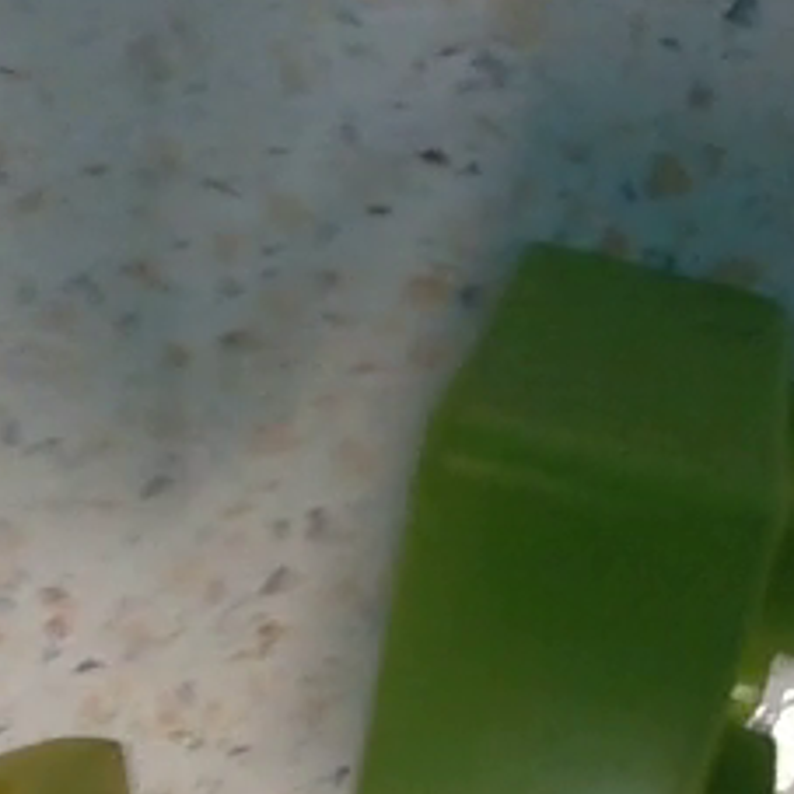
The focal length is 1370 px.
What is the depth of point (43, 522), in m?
0.116
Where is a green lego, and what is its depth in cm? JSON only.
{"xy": [624, 536], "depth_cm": 7.0}
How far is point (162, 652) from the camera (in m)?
0.118
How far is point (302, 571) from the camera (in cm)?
11.3
